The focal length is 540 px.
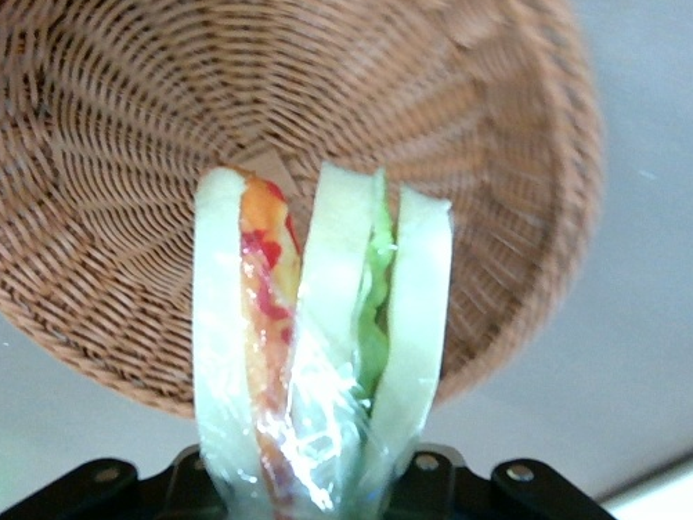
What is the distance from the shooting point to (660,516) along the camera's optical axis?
0.423 meters

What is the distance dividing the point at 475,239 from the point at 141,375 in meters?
0.198

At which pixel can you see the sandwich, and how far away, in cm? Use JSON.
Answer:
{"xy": [318, 332], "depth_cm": 10.9}

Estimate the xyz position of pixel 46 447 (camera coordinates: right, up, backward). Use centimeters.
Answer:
(-23.9, -14.9, -44.1)

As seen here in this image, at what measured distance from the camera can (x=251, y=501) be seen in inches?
4.34

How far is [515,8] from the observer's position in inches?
6.88

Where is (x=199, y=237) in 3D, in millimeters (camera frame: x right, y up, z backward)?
(-30, 5, -110)

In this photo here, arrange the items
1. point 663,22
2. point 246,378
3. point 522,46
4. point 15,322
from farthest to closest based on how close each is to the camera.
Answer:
point 15,322 > point 663,22 > point 522,46 > point 246,378

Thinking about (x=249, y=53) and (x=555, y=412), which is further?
(x=555, y=412)

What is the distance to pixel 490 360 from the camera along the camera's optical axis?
0.871 ft

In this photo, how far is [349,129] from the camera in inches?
9.76

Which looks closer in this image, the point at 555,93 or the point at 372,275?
the point at 372,275

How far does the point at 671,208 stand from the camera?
273 mm

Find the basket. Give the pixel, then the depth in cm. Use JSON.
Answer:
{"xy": [90, 112], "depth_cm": 25.6}

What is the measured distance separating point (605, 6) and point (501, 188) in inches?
3.49

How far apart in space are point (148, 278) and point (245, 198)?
219 mm

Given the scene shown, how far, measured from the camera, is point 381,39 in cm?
22.4

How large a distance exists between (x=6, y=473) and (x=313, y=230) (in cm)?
48.6

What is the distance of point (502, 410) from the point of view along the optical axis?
37.5 cm
